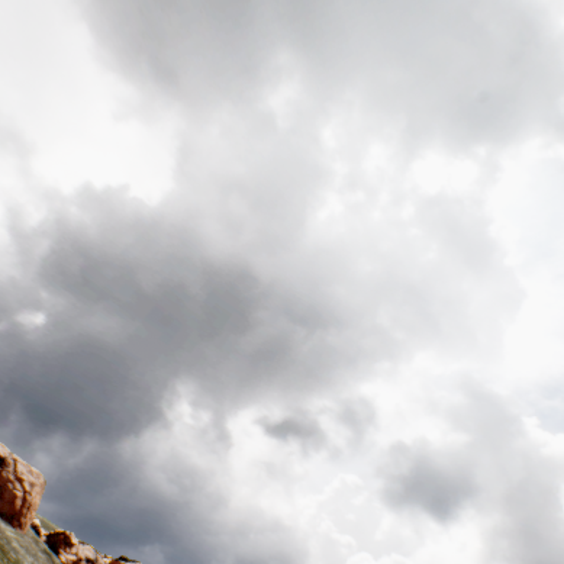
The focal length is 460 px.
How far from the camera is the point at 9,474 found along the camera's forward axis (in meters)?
54.3

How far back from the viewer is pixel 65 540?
2392 inches

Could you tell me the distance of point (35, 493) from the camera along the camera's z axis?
55345 millimetres

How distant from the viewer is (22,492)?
53.9 metres

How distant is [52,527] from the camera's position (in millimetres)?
79360
